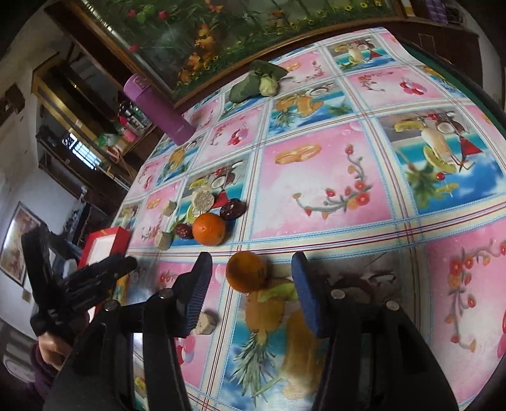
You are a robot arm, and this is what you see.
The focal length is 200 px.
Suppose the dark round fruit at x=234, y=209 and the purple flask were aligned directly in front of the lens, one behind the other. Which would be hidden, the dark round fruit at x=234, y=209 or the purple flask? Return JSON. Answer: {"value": "the purple flask"}
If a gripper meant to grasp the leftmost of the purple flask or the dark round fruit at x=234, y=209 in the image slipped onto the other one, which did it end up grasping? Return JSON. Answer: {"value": "the dark round fruit"}
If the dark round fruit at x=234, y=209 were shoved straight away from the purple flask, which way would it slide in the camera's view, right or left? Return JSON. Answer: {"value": "right"}
